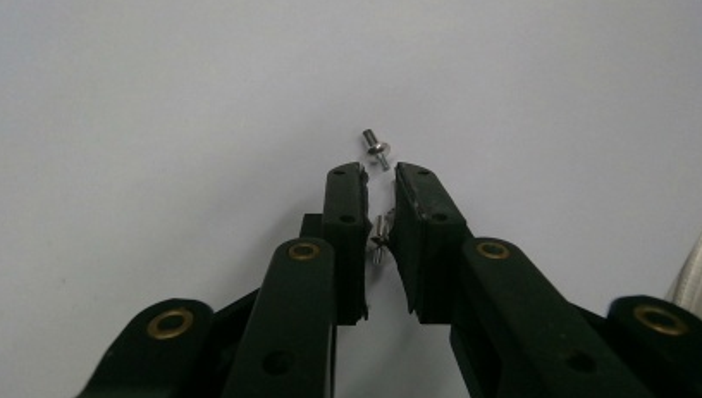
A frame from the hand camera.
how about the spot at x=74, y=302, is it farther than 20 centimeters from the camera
Nope.

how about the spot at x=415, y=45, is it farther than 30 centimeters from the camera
Nope.

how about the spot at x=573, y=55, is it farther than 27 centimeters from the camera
Nope.

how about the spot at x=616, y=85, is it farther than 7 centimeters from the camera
Yep.

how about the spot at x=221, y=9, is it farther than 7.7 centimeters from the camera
Yep.

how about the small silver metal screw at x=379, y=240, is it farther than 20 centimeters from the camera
Nope.

